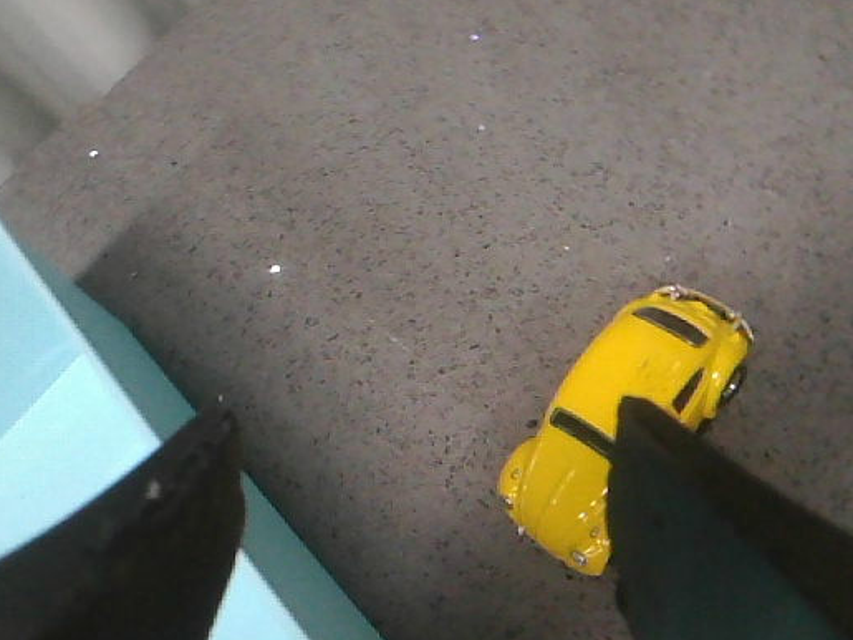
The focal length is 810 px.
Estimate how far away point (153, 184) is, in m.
0.464
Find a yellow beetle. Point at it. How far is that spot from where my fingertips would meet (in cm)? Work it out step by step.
Where the fingertips would meet: at (414, 499), depth: about 11.6 cm
Yellow beetle: at (674, 349), depth: about 27.5 cm
Ahead = object depth - fingertip depth = 27.5 - 11.6 = 15.9 cm
Right of the fingertips: about 8.7 cm
Down from the fingertips: about -0.5 cm
Distance = sqrt(ahead^2 + right^2 + down^2) = sqrt(15.9^2 + 8.7^2 + (-0.5)^2) = 18.1 cm
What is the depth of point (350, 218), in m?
0.401
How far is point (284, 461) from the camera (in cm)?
34.7
